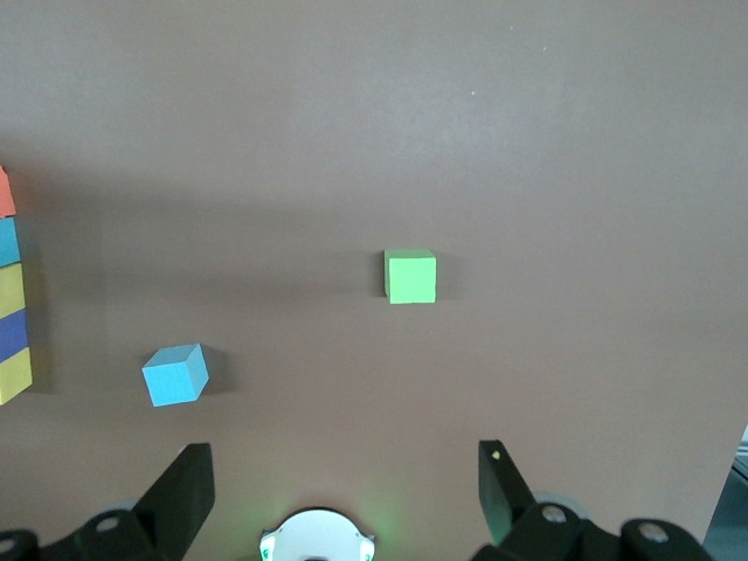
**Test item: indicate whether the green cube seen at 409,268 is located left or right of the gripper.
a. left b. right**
b. right

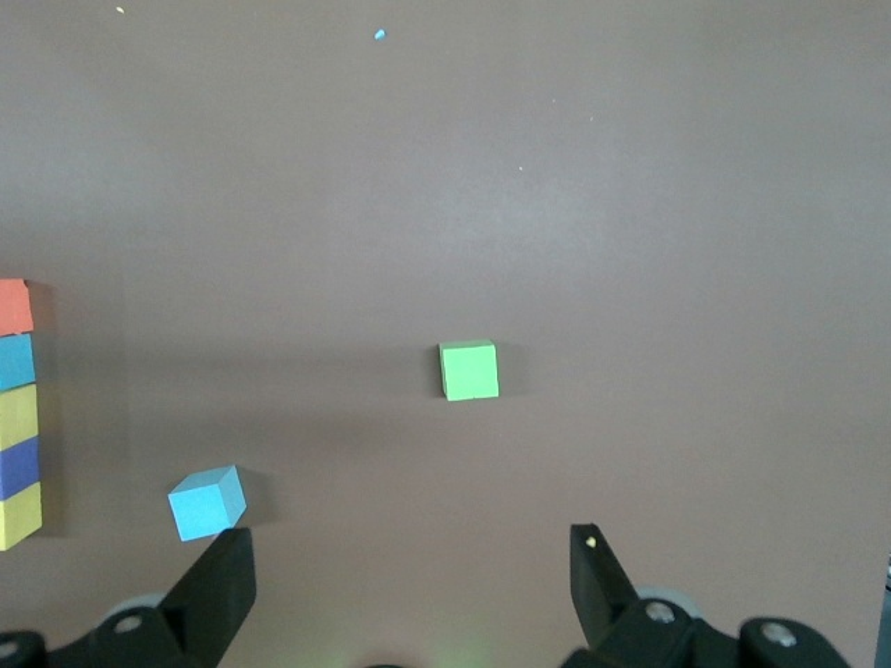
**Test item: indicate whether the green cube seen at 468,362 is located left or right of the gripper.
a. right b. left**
a. right

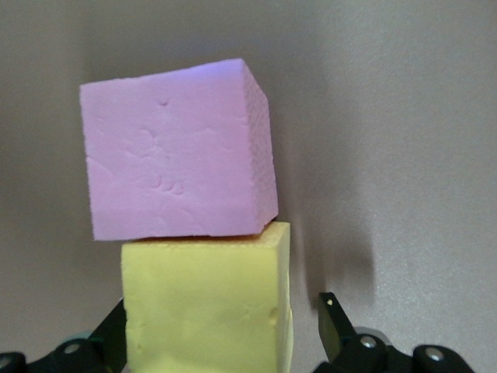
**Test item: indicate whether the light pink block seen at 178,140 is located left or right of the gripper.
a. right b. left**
b. left

